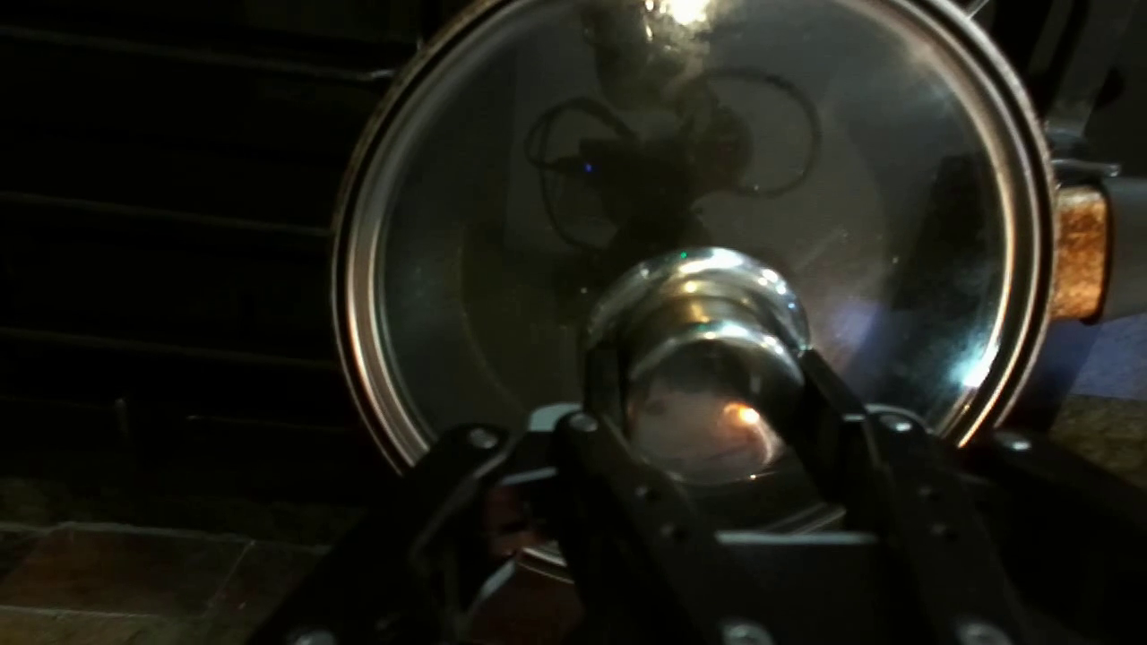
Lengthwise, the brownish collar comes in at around 1.5 inches.
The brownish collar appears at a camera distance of 7.0 inches.
